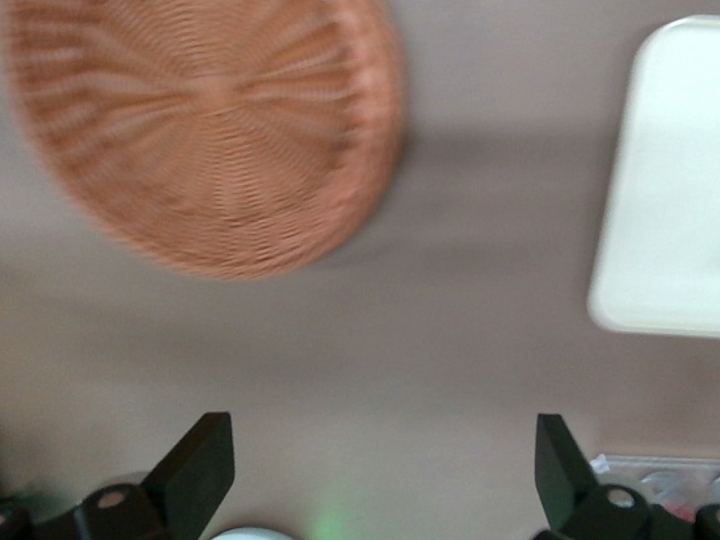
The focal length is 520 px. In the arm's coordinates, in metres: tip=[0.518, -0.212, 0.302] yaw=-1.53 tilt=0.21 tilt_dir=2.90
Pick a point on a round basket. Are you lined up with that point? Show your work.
Round basket: at (205, 75)
Where the gripper would land: (431, 189)
Gap right in the picture: about -0.179 m
Gap up in the picture: about 0.096 m
Picture right, in the arm's axes = (cos(yaw), sin(yaw)) = (cos(-1.53), sin(-1.53)) = (0.041, -0.999)
Picture up, in the arm's axes = (-sin(yaw), cos(yaw)) = (0.999, 0.041)
Move = gap right * picture right + gap up * picture up = -0.179 * (0.041, -0.999) + 0.096 * (0.999, 0.041) = (0.089, 0.183) m
Target = tip + move = (0.518, -0.212) + (0.089, 0.183) = (0.607, -0.029) m
Length of the move = sqrt(0.089^2 + 0.183^2) = 0.203 m
Lined up (within 0.02 m)? 0.203 >= 0.02, so no
